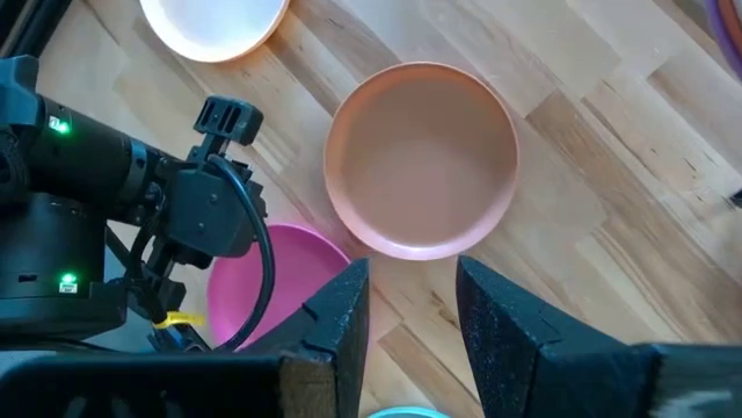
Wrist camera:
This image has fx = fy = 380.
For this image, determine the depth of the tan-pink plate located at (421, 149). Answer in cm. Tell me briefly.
Measured from the camera, the tan-pink plate located at (421, 149) is 37.1cm away.

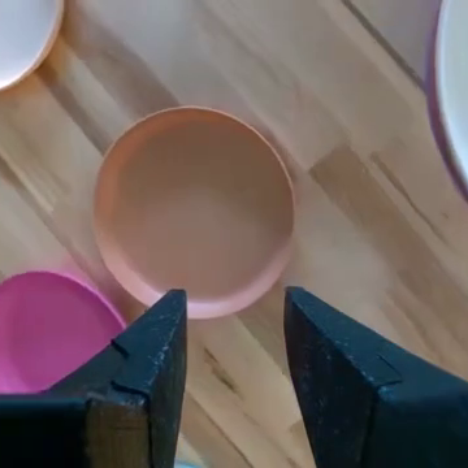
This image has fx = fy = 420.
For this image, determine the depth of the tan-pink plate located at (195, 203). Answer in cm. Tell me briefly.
Measured from the camera, the tan-pink plate located at (195, 203) is 38.3cm away.

